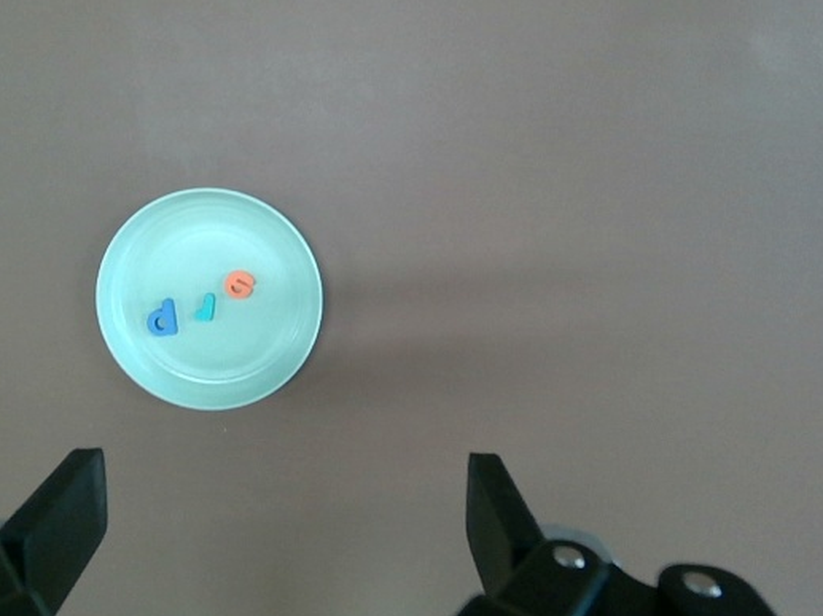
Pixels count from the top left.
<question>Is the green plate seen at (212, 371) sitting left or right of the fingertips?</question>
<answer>Left</answer>
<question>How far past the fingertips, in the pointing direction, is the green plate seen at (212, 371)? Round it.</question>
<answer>About 40 centimetres</answer>
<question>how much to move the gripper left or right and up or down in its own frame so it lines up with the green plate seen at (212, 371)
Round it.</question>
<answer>Left: 10 centimetres; down: 10 centimetres</answer>
